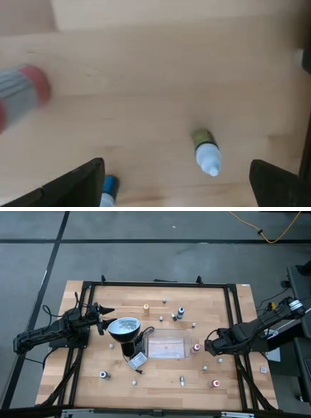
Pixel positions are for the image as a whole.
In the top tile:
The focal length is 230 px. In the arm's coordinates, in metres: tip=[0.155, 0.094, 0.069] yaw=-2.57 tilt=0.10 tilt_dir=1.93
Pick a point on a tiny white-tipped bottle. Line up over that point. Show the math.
Tiny white-tipped bottle: at (206, 151)
Where the gripper would land: (174, 104)
Offset right in the image ≈ 0.022 m
Offset up in the image ≈ -0.021 m
Image right, in the arm's axes = (cos(yaw), sin(yaw)) = (cos(-2.57), sin(-2.57)) = (-0.841, -0.541)
Image up, in the arm's axes = (-sin(yaw), cos(yaw)) = (0.541, -0.841)
Move = offset right * image right + offset up * image up = 0.022 * (-0.841, -0.541) + (-0.021) * (0.541, -0.841) = (-0.030, 0.006) m
Goal = tip + move = (0.155, 0.094) + (-0.030, 0.006) = (0.125, 0.100) m
Distance to move = sqrt((-0.030)^2 + 0.006^2) = 0.031 m
Lined up to begin with (within 0.02 m)? 0.031 >= 0.02, so no
